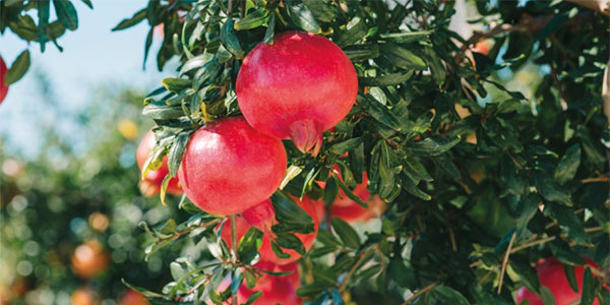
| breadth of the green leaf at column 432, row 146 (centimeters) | 1.5 |
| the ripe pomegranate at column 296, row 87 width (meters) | 0.088 |
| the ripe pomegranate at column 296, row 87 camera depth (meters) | 0.663 |
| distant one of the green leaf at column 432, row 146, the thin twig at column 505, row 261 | thin twig |
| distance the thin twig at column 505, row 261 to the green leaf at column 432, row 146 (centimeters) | 19.0 |
